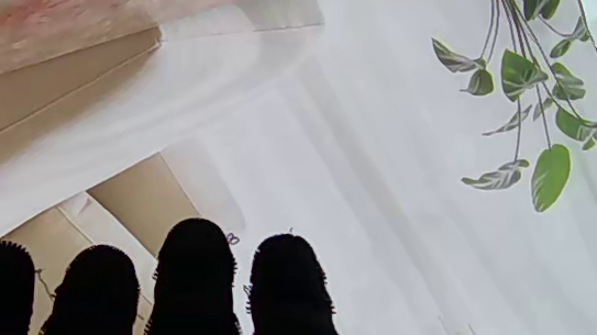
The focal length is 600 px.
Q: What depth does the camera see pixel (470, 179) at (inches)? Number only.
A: 35.3
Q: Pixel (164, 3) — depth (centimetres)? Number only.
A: 55.6
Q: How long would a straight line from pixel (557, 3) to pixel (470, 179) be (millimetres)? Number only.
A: 371
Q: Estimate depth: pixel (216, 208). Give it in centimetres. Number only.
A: 63.3
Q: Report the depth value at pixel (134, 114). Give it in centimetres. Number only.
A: 61.3
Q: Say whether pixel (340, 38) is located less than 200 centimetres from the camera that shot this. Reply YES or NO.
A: YES.
